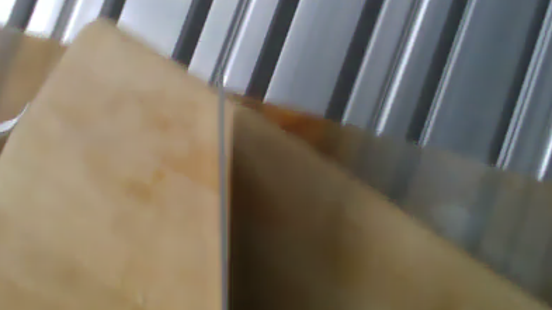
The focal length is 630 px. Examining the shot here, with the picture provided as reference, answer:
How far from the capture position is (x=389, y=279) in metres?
0.234

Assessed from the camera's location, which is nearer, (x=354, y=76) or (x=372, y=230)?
(x=372, y=230)

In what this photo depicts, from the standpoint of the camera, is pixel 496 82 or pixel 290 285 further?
pixel 496 82

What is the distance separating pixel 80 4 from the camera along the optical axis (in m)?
0.300

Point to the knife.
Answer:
(225,218)

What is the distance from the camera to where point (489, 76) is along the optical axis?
315 mm

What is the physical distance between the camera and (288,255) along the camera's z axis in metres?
0.235

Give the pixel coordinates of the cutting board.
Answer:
[107,253]

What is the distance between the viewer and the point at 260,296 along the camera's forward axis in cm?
23.2

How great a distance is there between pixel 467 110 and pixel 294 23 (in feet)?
0.305

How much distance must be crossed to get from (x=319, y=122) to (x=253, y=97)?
0.034 meters

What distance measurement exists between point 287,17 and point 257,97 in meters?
0.041

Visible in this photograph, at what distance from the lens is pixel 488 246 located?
0.304 m

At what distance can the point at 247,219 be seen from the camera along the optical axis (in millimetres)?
238

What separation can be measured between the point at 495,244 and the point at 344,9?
0.133m

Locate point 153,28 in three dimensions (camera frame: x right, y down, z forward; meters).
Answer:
(-0.058, -0.060, 0.302)

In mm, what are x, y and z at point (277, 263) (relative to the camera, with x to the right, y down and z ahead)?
(1, 40, 234)

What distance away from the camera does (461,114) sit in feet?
1.026

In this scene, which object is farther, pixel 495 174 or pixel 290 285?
pixel 495 174

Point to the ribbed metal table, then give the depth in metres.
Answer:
(374, 42), 0.311 metres
